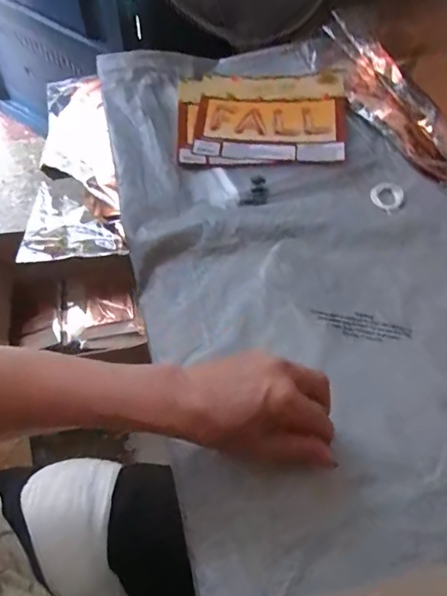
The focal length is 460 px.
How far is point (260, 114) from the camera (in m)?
0.603
